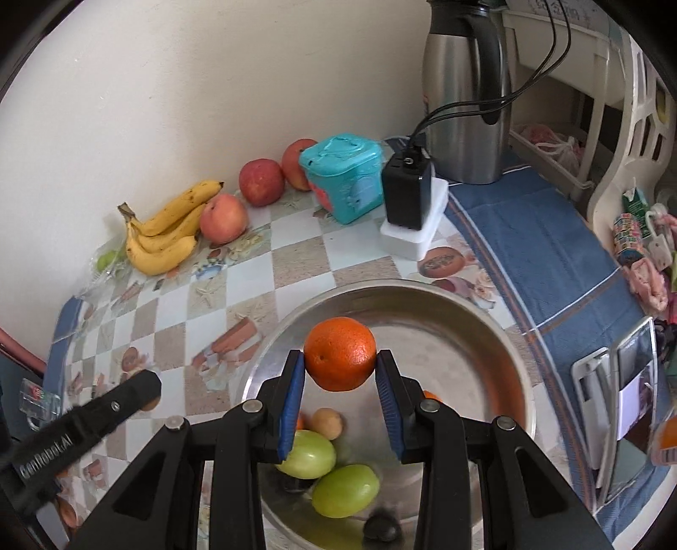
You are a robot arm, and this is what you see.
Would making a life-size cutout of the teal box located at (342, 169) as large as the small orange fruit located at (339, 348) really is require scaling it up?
No

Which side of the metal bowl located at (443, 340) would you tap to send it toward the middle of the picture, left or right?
Right

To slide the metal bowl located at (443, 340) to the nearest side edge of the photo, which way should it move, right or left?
Right

